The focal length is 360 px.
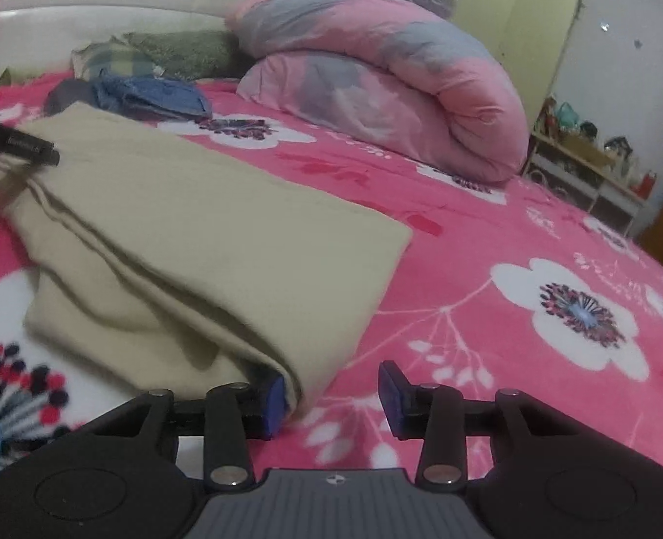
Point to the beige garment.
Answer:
[203, 221]

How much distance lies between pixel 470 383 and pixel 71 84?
717 millimetres

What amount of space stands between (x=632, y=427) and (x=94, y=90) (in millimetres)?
855

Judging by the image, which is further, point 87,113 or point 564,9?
point 564,9

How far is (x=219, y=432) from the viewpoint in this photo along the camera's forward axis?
71 mm

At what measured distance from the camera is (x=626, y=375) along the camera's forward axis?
0.28 meters

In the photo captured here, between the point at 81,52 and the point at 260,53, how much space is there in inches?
19.36

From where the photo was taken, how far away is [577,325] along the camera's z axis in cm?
34.2

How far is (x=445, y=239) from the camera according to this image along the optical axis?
42.4cm

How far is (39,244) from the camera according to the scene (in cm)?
16.7

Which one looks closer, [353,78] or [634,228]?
[353,78]

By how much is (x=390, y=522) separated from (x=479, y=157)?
76.5 centimetres

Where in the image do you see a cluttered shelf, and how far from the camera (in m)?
(594, 168), 1.624 m

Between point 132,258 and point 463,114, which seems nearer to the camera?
point 132,258

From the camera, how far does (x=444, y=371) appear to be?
0.22 metres

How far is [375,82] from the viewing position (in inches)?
27.30

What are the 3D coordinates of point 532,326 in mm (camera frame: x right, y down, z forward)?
(196, 54, 315)

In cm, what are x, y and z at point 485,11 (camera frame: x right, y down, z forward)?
(89.9, -153.5, 160.9)

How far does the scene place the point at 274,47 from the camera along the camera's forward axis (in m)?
0.77
